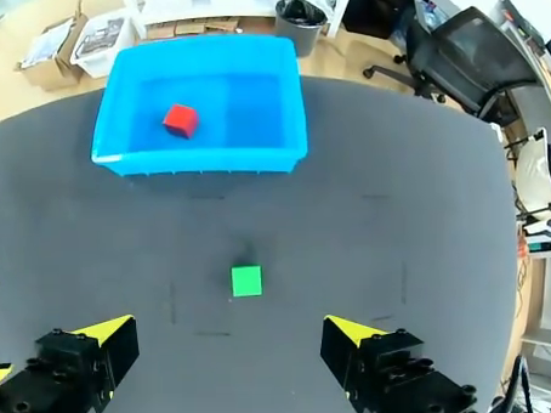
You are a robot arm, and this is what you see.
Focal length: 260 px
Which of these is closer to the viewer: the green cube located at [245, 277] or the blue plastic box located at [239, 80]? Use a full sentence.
Between the green cube located at [245, 277] and the blue plastic box located at [239, 80], the one that comes first in depth is the green cube.

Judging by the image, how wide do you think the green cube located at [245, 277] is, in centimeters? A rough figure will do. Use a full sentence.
In reality, the green cube located at [245, 277] is 3 centimeters wide.

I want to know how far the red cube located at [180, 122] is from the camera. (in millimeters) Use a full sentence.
The range from the camera to the red cube located at [180, 122] is 273 millimeters.

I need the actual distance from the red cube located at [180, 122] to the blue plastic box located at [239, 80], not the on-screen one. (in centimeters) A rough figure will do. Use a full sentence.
The real-world distance between the red cube located at [180, 122] and the blue plastic box located at [239, 80] is approximately 11 centimeters.

